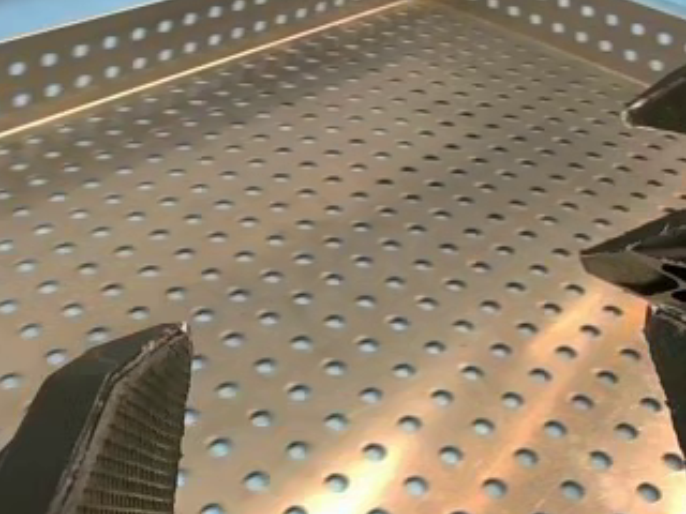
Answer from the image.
By my estimate, the surface at column 50, row 76 is 35.5 cm from the camera.
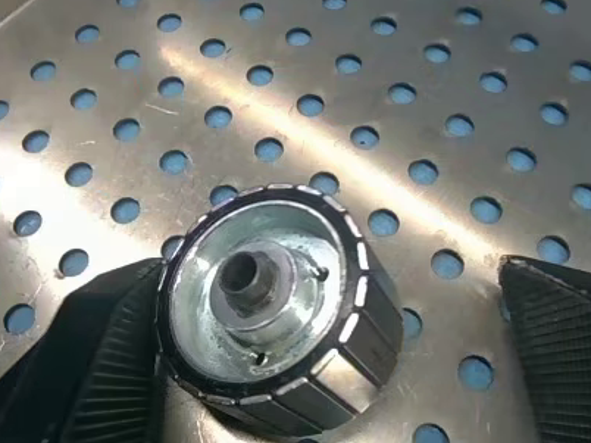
By my estimate, the surface at column 540, row 109 is 13.4 cm from the camera.
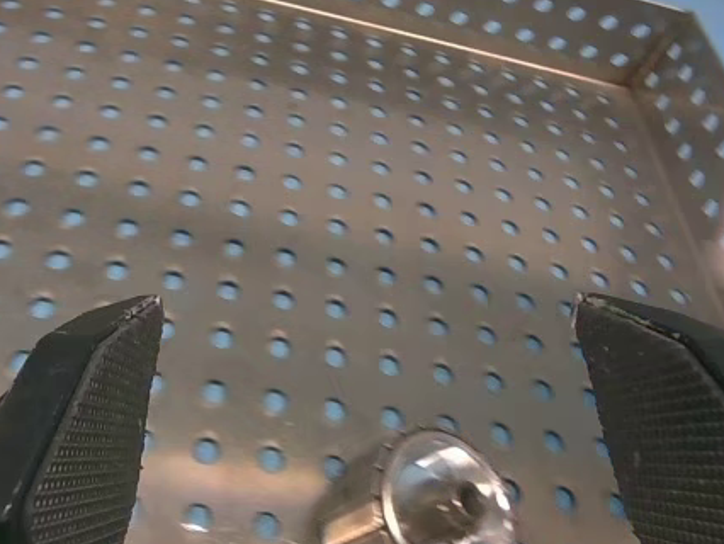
By my estimate, the surface at column 464, row 356 is 21.7 cm from the camera.
